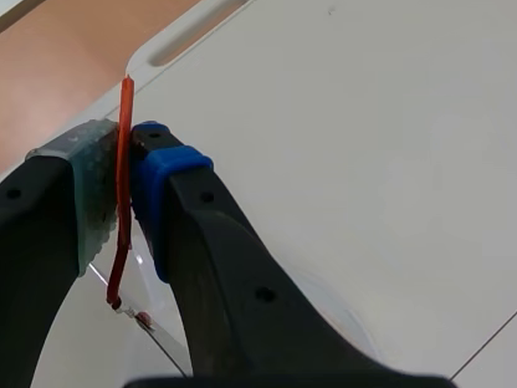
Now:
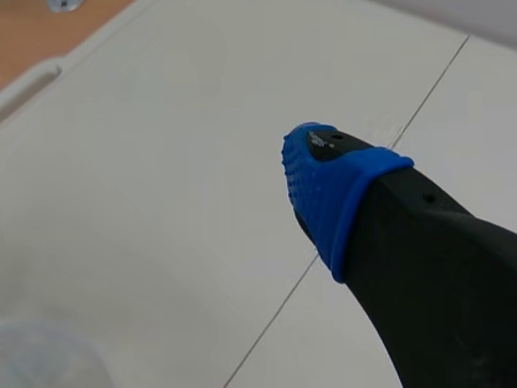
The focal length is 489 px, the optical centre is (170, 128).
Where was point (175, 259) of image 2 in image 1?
[396, 211]
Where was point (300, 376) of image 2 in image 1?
out of view
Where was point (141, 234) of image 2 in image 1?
[353, 178]
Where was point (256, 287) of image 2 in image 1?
[500, 258]
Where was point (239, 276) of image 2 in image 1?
[477, 242]
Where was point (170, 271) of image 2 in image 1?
[390, 224]
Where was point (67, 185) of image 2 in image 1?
[267, 117]
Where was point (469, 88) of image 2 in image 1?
out of view
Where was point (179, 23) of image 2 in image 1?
out of view
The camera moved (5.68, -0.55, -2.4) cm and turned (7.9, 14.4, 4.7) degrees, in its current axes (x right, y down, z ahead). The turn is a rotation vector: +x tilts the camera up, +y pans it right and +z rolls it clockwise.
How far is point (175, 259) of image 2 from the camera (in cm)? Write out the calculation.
Match in image 1: (396, 211)
Lens distortion: small
Corrected for the turn = (396, 211) rotated by (-7.9, -14.4, -4.7) degrees = (272, 260)
Disparity in x = 272 − 175 = 97 px
Pixels from centre = 272 − 170 = 102 px
Depth = (focal length × move right − pixels from centre × move ahead) ÷ disparity = (489 × 5.68 − 102 × (-2.4)) ÷ 97 = (2777.52 − (-244.8)) ÷ 97 = 3022.32 ÷ 97 = 31.2 cm
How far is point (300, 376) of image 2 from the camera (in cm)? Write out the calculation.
Match in image 1: out of view, so can't triangulate
Depth by eye ≈ 25.7 cm
